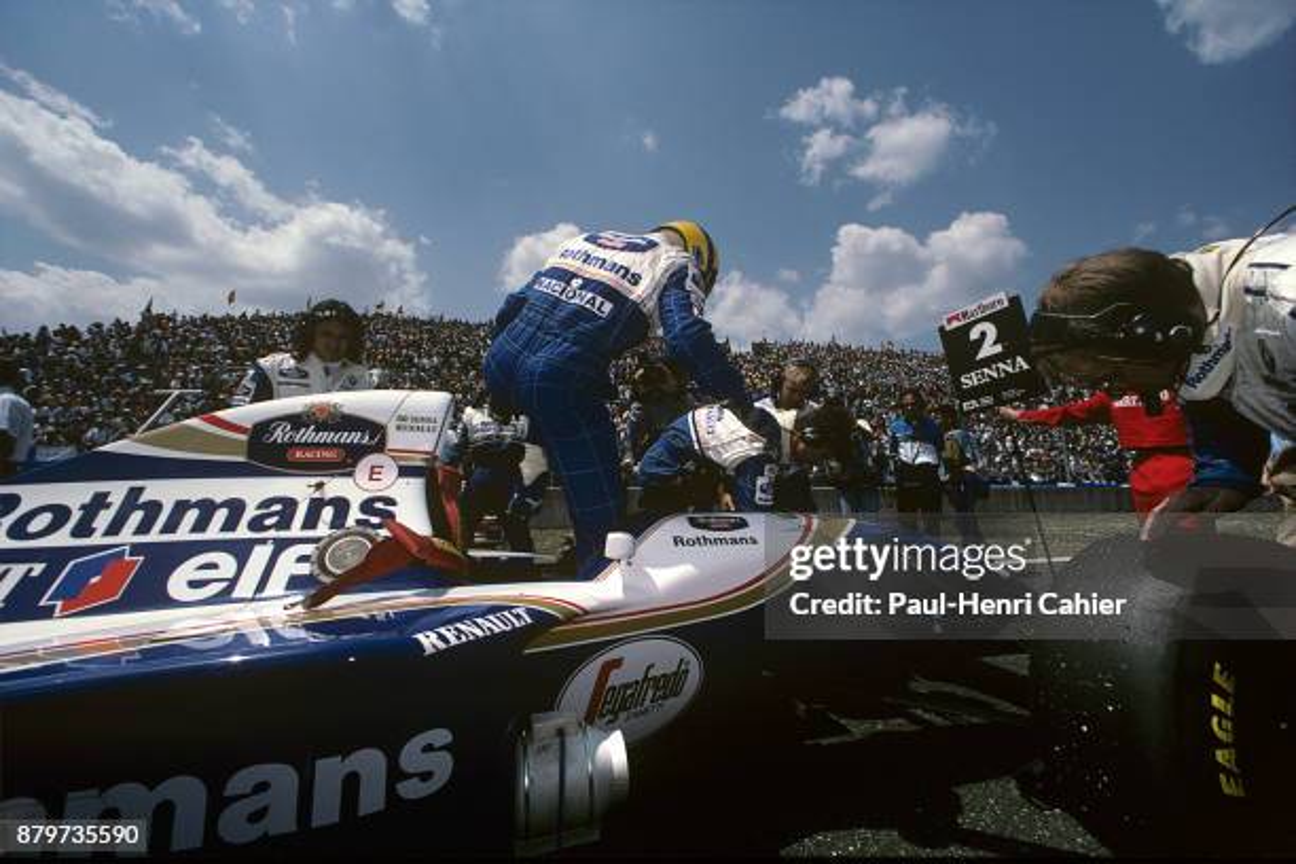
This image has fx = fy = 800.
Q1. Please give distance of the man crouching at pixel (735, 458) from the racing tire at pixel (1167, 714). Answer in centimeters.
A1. 155.1cm

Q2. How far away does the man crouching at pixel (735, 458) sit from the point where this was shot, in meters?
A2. 2.859m

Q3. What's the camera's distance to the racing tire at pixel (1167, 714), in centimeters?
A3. 154.4cm

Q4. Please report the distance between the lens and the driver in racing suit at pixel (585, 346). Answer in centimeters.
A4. 246.8cm

